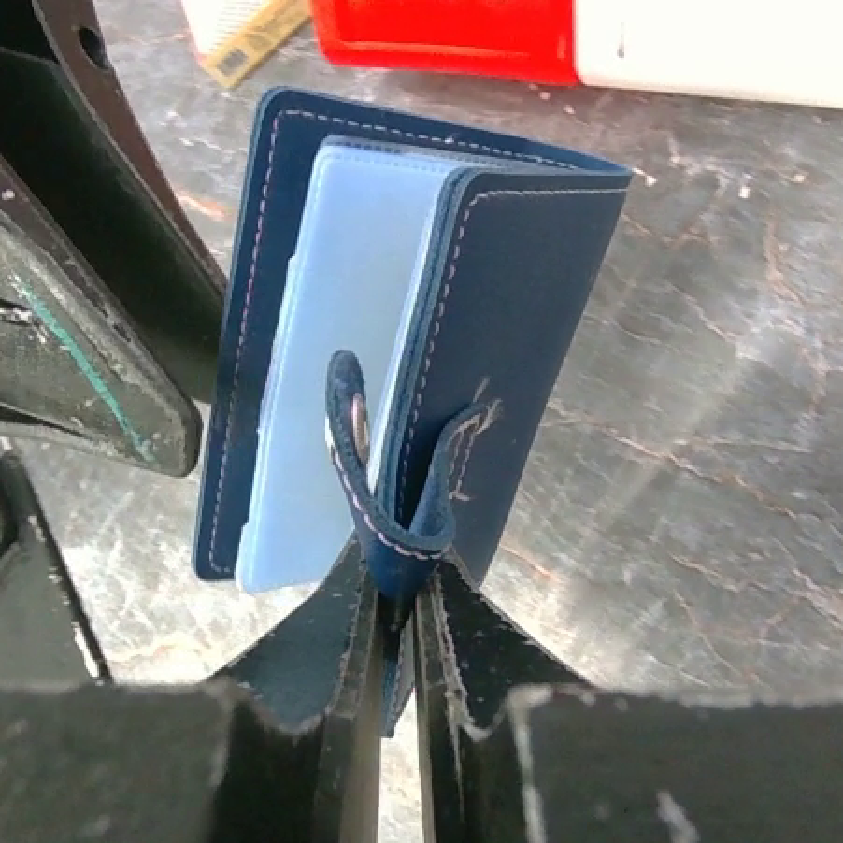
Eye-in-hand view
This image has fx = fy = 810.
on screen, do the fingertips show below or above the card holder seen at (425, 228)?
below
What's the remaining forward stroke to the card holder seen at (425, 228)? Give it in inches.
0.8
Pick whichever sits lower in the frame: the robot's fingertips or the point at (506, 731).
the point at (506, 731)
